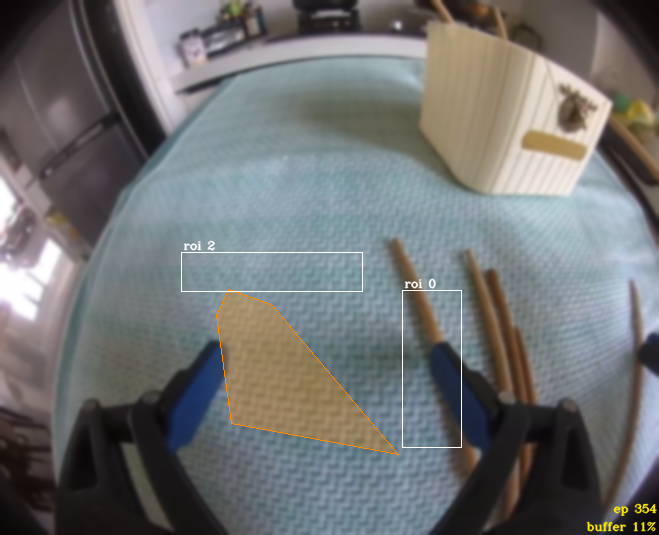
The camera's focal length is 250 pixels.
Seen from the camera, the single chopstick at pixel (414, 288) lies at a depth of 0.139 m.
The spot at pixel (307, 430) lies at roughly 0.108 m from the camera.
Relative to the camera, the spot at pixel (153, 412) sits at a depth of 0.058 m.
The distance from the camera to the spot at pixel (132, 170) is 0.603 m.
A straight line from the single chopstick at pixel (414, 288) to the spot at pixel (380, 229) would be 0.048 m long.
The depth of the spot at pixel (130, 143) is 0.513 m.
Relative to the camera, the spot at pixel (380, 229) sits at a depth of 0.166 m.
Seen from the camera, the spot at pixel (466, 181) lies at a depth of 0.175 m.
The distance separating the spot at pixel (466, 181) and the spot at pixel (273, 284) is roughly 0.168 m.
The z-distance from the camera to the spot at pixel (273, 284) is 0.152 m.
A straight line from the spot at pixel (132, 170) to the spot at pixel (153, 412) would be 0.884 m long.
